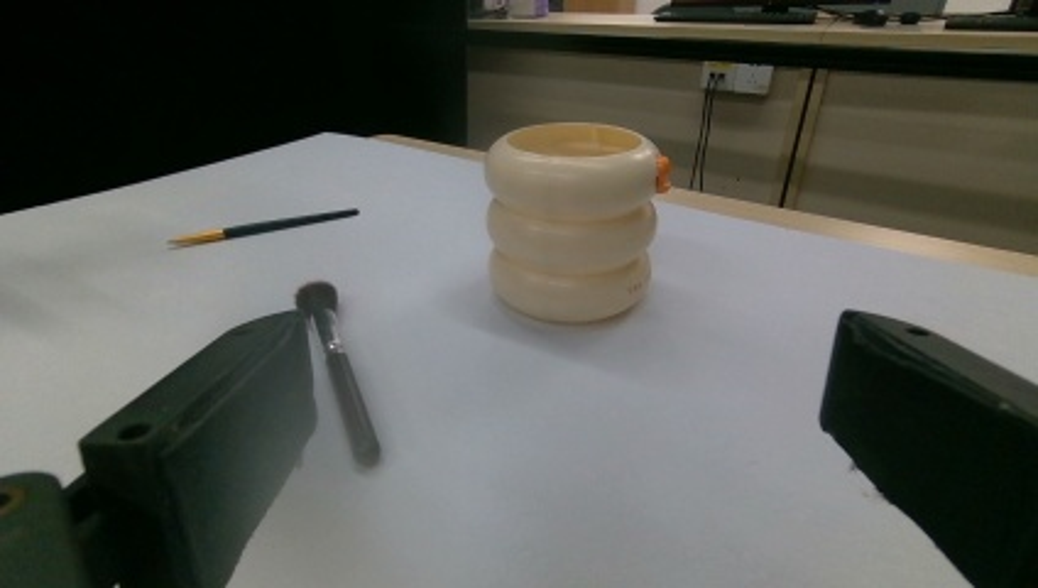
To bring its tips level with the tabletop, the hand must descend 11 cm.
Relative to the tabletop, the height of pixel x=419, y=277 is 0 cm.
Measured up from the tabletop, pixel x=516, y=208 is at 7 cm.
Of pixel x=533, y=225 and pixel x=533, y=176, pixel x=533, y=225 is lower.
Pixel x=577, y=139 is 9 cm above the tabletop.
